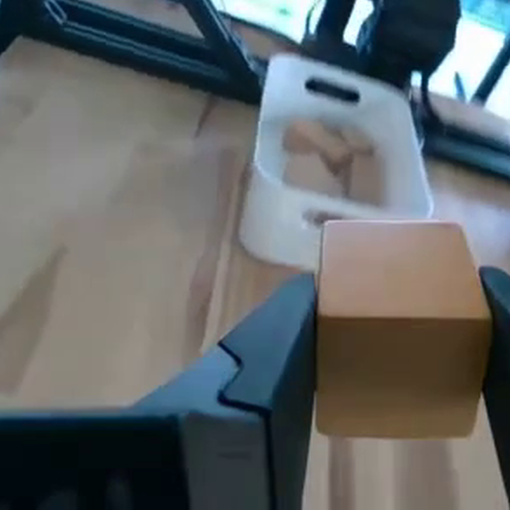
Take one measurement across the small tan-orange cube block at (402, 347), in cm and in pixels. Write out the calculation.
Real span ≈ 4.1 cm
Edges: (401, 438), (405, 223)
Span in pixels = √((405 − 401)² + (438 − 223)²) = 215 px
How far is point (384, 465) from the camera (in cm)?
35.3
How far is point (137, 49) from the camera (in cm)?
57.2
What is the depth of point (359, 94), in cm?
56.9
